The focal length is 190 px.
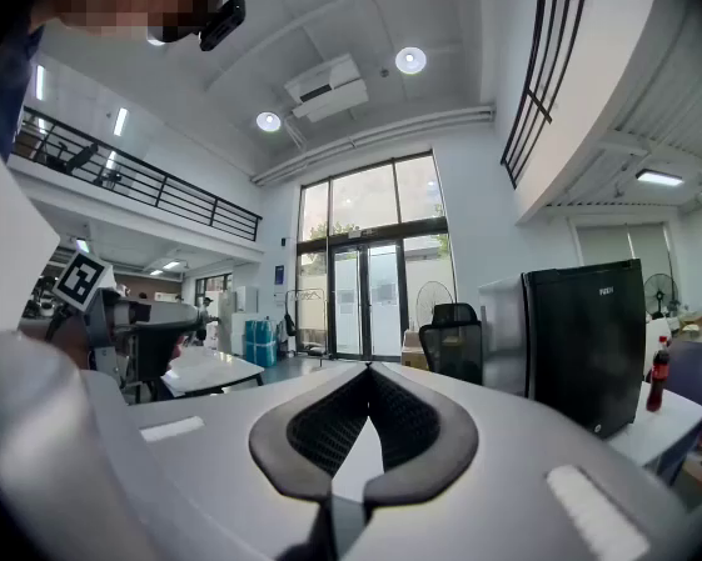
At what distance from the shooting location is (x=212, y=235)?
12.019 ft

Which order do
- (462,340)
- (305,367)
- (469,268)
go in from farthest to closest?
(305,367) > (469,268) > (462,340)

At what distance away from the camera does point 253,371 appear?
4.068 ft

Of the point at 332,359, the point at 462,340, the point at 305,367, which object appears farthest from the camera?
the point at 332,359

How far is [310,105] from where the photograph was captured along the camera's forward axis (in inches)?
116.53

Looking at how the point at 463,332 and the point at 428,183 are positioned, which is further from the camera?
the point at 428,183

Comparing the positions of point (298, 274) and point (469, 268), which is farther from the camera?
point (298, 274)

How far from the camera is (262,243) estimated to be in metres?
4.846

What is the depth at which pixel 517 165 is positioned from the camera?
6.704 ft

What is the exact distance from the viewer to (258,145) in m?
4.468

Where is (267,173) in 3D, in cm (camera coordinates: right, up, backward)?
(-231.8, 287.1, -451.2)

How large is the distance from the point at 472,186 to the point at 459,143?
1100 mm

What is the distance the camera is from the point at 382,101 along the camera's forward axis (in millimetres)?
3312

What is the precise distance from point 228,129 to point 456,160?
557.5 centimetres

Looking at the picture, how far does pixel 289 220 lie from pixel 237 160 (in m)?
2.289

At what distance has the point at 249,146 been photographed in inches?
170.96

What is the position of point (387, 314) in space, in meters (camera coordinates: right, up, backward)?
(0.690, -0.653, -3.547)

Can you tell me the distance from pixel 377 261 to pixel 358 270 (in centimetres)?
43.8

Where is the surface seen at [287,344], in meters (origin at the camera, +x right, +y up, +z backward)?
(-1.442, -1.432, -4.090)

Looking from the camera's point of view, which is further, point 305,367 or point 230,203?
point 230,203

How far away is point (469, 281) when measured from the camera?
8.832ft

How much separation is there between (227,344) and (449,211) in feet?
19.719

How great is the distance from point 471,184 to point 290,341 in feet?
16.150
